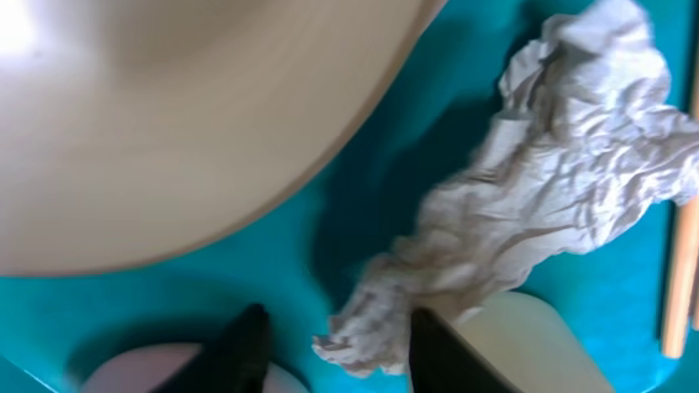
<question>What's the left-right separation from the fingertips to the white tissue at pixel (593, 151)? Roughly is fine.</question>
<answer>right 6cm</answer>
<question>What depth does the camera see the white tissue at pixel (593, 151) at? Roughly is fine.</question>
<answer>9cm</answer>
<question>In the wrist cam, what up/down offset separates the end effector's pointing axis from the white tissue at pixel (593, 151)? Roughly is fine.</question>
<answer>up 4cm</answer>
